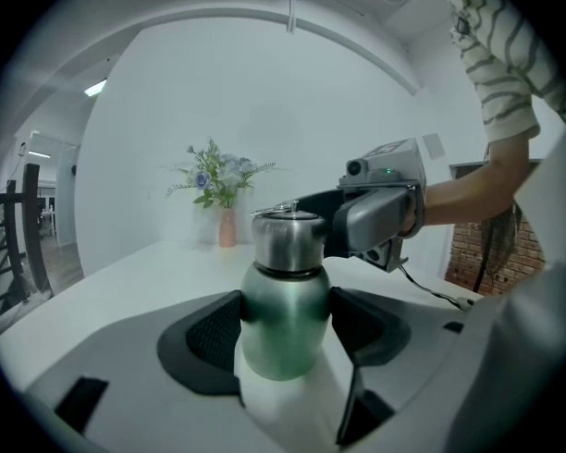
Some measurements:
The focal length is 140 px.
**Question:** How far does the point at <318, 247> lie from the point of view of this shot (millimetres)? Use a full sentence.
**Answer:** Along the camera's viewing axis, the point at <318, 247> is 74 millimetres out.

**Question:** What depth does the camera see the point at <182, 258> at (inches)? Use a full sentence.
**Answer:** The distance between the lens and the point at <182, 258> is 12.8 inches.

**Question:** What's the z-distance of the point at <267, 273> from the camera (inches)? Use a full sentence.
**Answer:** The point at <267, 273> lies at roughly 2.9 inches from the camera.

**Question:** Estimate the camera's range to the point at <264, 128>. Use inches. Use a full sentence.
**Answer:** Along the camera's viewing axis, the point at <264, 128> is 18.1 inches out.

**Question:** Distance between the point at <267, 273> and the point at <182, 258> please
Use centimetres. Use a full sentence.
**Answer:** Measured in 3D, the distance from the point at <267, 273> to the point at <182, 258> is 37.0 centimetres.

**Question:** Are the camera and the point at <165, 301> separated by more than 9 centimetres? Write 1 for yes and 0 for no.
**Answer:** 1

